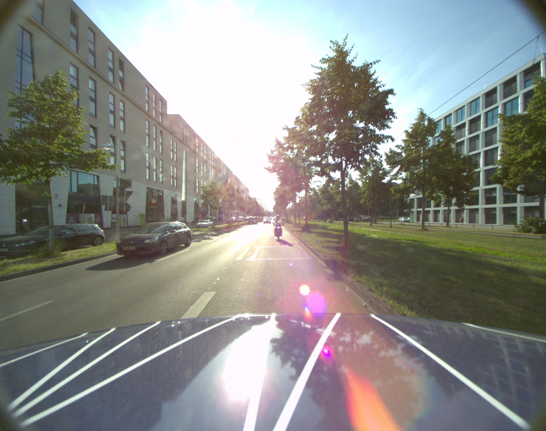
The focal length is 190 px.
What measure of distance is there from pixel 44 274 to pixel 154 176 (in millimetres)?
33264

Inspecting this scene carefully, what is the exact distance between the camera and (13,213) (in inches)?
632

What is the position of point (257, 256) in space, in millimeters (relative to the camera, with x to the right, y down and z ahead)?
(-695, 1691, 8264)

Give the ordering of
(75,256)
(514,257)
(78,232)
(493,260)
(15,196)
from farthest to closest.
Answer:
(15,196)
(78,232)
(75,256)
(514,257)
(493,260)

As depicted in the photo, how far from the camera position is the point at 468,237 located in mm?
13145

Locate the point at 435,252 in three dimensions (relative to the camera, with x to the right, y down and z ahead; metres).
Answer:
(6.97, 1.49, 8.31)

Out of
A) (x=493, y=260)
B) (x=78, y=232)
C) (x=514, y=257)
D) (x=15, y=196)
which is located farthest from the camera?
(x=15, y=196)

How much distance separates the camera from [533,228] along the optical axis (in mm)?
17713

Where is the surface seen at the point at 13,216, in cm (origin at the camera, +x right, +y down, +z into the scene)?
(-2186, -12, 1606)

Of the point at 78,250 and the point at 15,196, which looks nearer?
the point at 78,250

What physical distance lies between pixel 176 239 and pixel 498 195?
48.2 m

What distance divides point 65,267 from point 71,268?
0.18m

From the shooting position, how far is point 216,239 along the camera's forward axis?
15.3 m

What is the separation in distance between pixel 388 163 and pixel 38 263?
82.6 ft

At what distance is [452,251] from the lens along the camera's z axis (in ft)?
27.5

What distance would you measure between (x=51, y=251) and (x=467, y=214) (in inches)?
2176

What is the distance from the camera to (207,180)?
203 feet

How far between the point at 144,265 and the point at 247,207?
4926 centimetres

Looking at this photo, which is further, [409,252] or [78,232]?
[78,232]

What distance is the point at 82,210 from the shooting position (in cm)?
1860

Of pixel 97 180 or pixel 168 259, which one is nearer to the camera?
pixel 168 259

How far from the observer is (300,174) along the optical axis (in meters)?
17.9

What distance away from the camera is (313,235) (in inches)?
567
